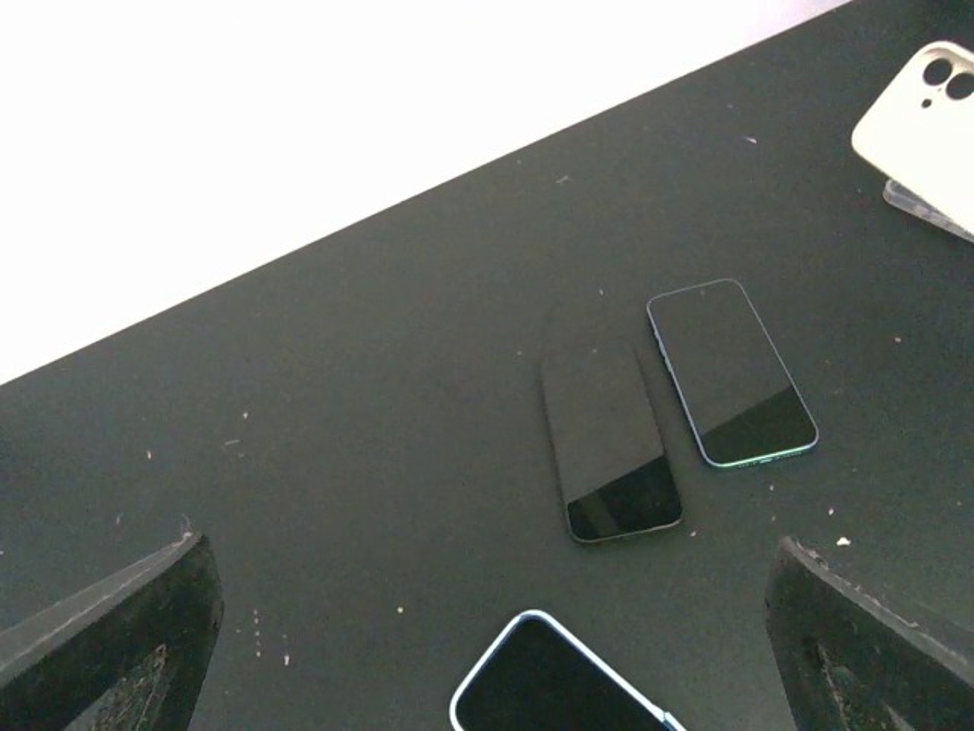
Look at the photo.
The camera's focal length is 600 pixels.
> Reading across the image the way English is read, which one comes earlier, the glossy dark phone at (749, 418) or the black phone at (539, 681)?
the black phone
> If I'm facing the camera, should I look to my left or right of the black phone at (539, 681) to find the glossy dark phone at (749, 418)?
left
